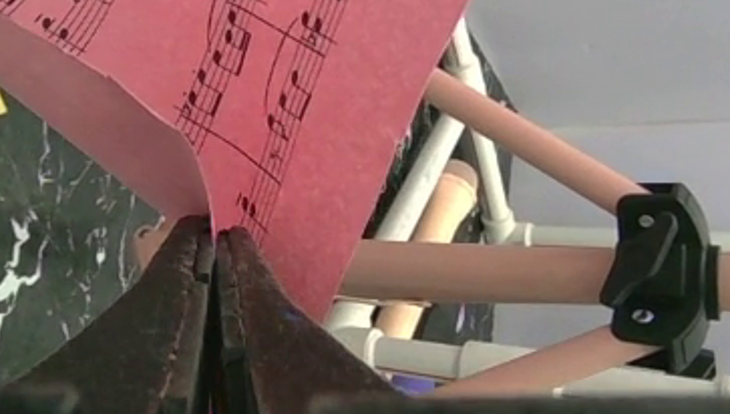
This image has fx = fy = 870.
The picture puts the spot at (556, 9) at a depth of 935 mm.
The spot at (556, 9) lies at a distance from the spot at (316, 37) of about 841 mm.
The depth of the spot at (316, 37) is 140 mm.
